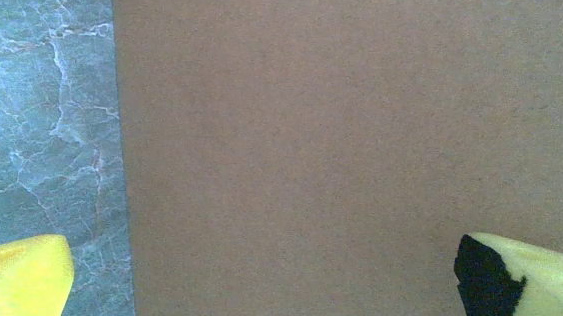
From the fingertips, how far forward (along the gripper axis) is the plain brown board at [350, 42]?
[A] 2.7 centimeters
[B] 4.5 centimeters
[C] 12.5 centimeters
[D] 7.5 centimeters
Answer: B
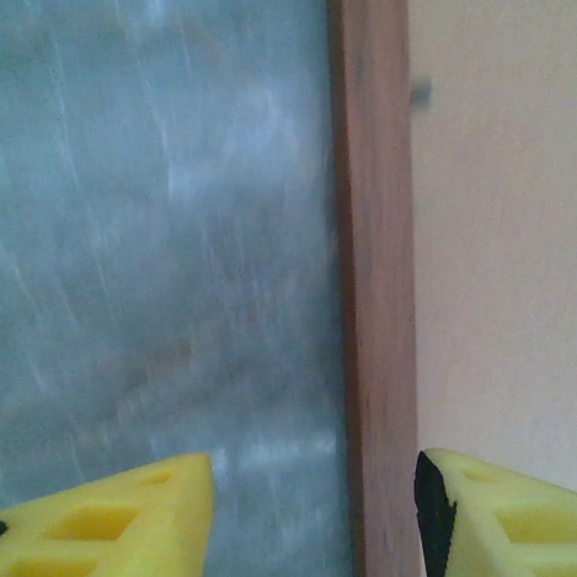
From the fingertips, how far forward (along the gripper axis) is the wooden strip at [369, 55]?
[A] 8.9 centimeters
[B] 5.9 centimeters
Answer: B
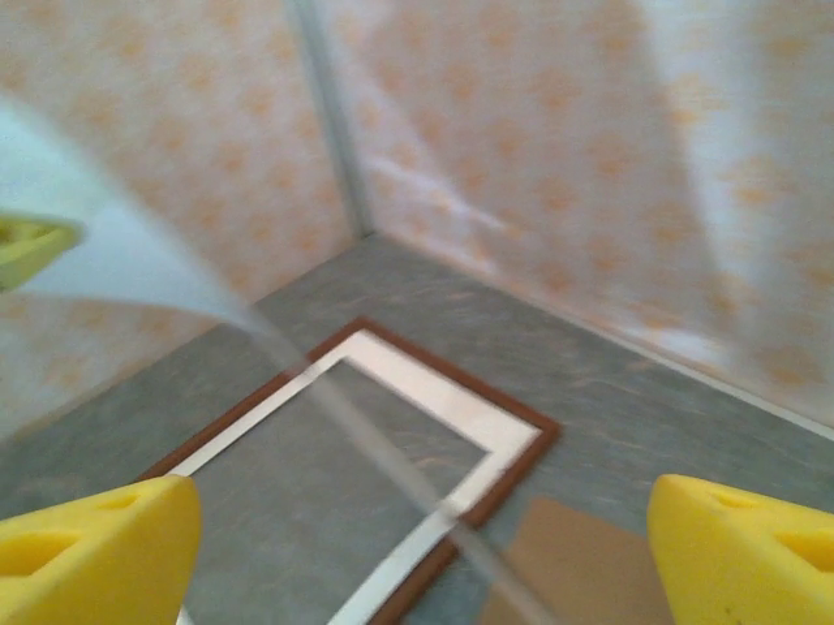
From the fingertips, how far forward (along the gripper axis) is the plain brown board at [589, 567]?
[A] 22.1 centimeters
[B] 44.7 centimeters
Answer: A
